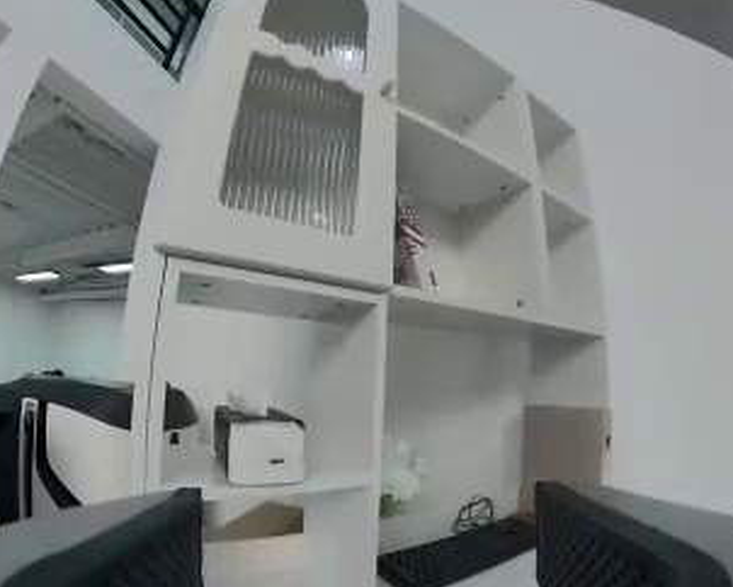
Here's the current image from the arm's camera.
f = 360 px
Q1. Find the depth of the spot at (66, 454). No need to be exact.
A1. Close to 77 cm.

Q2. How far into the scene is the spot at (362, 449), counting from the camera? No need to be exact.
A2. Maybe 47 cm.

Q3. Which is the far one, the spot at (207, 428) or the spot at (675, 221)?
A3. The spot at (207, 428), it's more distant.

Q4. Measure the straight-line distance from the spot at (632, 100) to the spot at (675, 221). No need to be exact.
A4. 54 cm

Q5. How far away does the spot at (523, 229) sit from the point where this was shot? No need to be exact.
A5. 78 cm, roughly.

